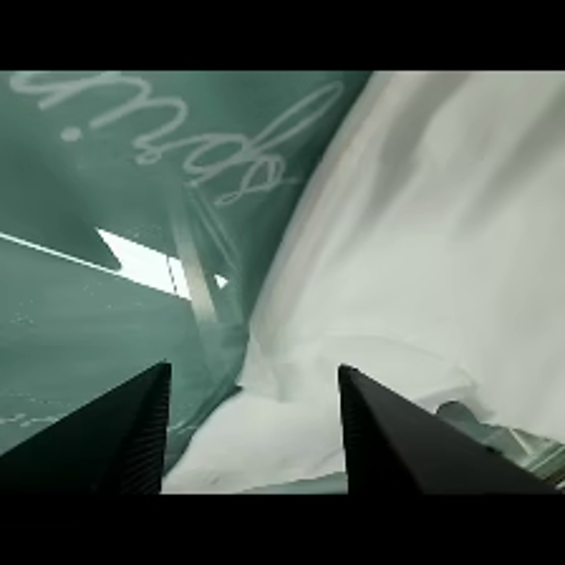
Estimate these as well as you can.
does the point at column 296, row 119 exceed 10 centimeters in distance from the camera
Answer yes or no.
yes
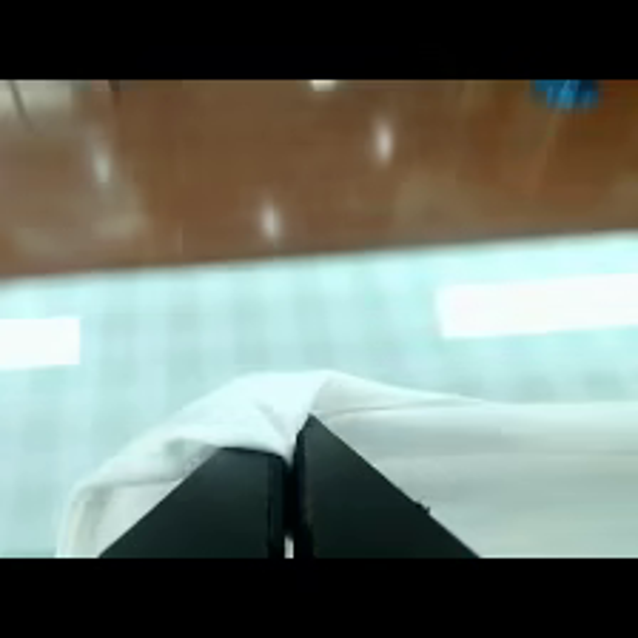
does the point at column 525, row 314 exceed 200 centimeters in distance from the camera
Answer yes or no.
no
